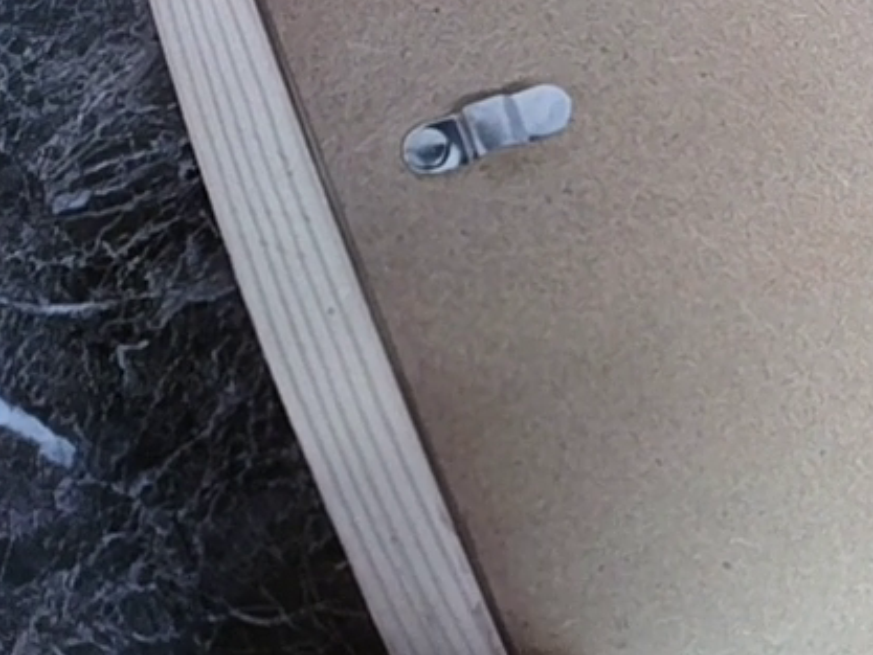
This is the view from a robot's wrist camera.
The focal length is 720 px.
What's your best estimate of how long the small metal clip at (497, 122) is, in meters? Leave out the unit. 0.024
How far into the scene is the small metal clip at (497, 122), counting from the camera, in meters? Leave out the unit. 0.094
